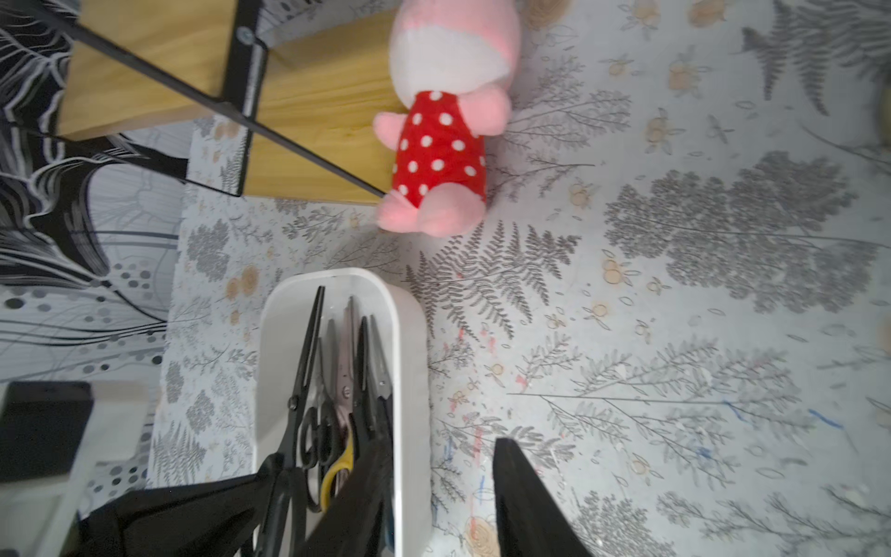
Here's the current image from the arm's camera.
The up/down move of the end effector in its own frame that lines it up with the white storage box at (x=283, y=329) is 9.7 cm down.
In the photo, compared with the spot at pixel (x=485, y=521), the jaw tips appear higher.
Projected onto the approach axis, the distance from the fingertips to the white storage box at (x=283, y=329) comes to 19.7 cm.
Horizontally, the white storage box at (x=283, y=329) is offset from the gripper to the left.
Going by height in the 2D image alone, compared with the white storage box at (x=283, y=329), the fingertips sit lower.
